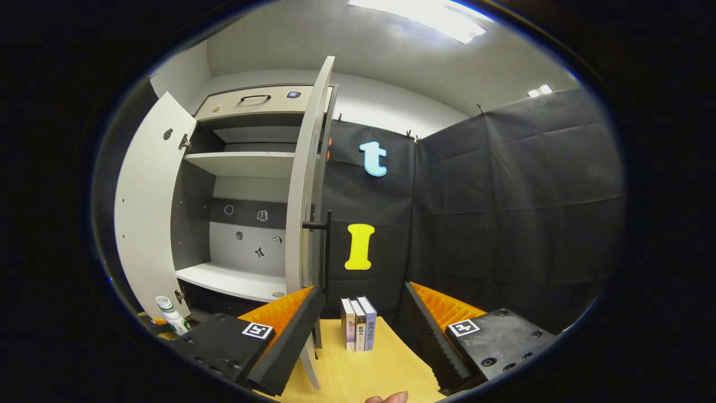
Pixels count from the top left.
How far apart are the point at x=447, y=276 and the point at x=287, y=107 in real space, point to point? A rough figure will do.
about 1119 mm
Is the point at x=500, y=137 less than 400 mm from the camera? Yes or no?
no
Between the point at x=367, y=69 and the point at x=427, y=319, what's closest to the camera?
the point at x=427, y=319
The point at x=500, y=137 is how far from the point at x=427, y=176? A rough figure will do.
about 586 mm
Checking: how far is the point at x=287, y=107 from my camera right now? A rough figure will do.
about 447 mm
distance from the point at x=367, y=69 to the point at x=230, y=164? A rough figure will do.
about 2371 mm
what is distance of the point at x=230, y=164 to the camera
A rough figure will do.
about 479 mm
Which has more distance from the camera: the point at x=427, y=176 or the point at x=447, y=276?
the point at x=427, y=176
